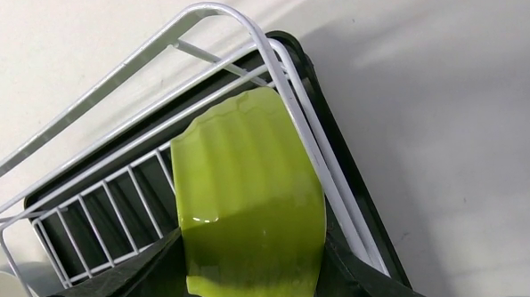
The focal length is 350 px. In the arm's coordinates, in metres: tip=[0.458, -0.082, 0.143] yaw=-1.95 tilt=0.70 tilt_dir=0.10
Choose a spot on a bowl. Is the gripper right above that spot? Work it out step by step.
Bowl: pixel (248, 205)
Going straight down, the gripper lands at: (251, 238)
Gap right in the picture: about 0.007 m
Gap up in the picture: about 0.021 m
Picture right, in the arm's axes = (cos(yaw), sin(yaw)) = (cos(-1.95), sin(-1.95)) = (-0.370, -0.929)
Picture up, in the arm's axes = (-sin(yaw), cos(yaw)) = (0.929, -0.370)
Move = gap right * picture right + gap up * picture up = 0.007 * (-0.370, -0.929) + 0.021 * (0.929, -0.370) = (0.017, -0.014) m
New position = tip + move = (0.458, -0.082) + (0.017, -0.014) = (0.475, -0.096) m
Distance to move = sqrt(0.017^2 + (-0.014)^2) = 0.022 m
Lined up (within 0.02 m)? 0.022 >= 0.02, so no
